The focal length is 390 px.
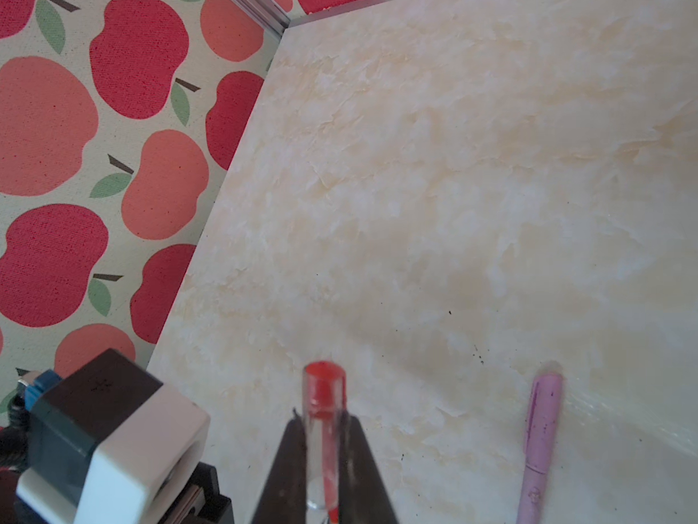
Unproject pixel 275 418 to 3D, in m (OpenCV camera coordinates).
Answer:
(-0.083, 0.161, 0.442)

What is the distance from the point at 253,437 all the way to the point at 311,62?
505 millimetres

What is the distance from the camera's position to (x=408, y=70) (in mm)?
445

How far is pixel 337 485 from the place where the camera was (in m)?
0.08

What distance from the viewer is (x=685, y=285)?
255 mm

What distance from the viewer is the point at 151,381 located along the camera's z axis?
0.13 metres

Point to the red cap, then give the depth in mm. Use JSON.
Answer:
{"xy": [324, 402], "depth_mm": 93}

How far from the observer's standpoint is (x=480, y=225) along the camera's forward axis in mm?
346

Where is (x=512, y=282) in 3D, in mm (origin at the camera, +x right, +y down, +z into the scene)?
(128, 13, 318)

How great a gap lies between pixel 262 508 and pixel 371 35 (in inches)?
21.73

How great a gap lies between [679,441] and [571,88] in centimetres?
24.4

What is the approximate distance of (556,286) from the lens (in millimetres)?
298

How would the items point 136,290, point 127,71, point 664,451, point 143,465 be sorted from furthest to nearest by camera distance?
point 136,290 → point 127,71 → point 664,451 → point 143,465

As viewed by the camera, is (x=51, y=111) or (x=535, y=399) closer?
(x=535, y=399)

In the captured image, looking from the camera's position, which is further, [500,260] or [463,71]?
[463,71]

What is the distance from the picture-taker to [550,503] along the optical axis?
27.5 cm

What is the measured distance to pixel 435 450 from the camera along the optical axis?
327 mm

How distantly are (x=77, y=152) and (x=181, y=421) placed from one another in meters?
0.59
